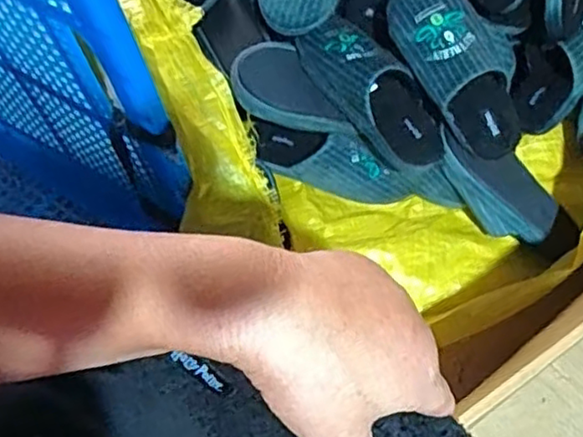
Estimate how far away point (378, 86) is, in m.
0.82
